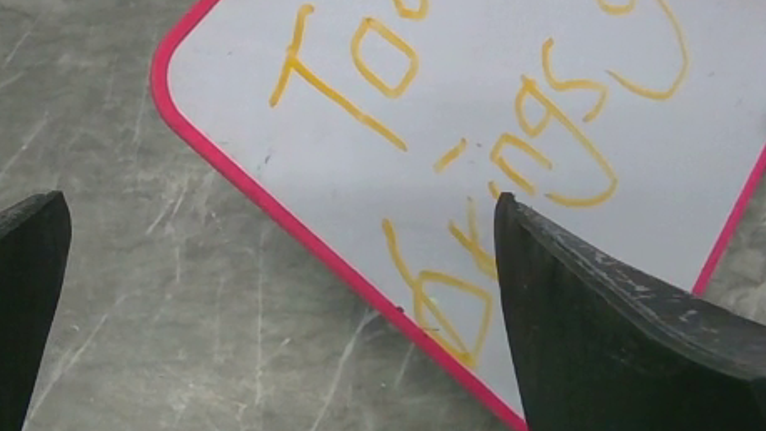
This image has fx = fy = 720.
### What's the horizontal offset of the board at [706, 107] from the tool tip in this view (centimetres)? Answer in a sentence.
The left/right displacement of the board at [706, 107] relative to the tool tip is 21.3cm to the right.

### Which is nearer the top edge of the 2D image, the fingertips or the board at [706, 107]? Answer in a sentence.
The board at [706, 107] is nearer the top of the 2D image than the fingertips.

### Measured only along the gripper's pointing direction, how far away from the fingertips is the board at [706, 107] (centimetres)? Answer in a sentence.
In the gripper's forward direction, the gap from the tips to the board at [706, 107] measures 16.8cm.

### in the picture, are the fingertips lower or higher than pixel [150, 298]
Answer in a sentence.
The fingertips are higher in the picture.

